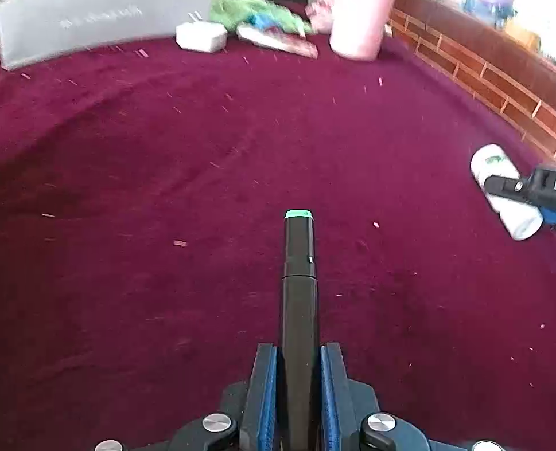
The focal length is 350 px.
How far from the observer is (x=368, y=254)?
19.3 centimetres

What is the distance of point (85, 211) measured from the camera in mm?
185

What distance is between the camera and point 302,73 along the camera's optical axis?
0.359 m

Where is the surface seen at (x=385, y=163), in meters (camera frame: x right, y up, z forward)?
(0.082, 0.049, 0.260)

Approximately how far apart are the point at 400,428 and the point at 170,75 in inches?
13.58

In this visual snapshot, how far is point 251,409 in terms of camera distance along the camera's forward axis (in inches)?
3.17

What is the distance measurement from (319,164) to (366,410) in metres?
0.187

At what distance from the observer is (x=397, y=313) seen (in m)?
0.168

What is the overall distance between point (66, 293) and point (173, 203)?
0.080 metres

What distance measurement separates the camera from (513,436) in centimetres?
12.4

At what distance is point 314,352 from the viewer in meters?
0.107

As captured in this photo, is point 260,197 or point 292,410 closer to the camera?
point 292,410

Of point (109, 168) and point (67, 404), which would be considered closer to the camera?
point (67, 404)

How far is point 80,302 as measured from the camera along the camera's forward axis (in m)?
0.146

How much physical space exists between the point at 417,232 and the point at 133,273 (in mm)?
169

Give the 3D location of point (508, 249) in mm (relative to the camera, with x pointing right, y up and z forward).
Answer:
(168, -13, 219)

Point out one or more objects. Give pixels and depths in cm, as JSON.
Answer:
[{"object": "pink flask", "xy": [365, 14], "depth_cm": 38.3}, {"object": "maroon cloth", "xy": [178, 155], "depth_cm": 23.0}, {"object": "green cloth", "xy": [252, 8], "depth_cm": 48.0}, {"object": "white charger", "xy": [201, 36], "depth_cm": 36.0}, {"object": "grey box", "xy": [103, 14], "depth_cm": 33.6}]

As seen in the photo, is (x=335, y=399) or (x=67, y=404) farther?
(x=67, y=404)
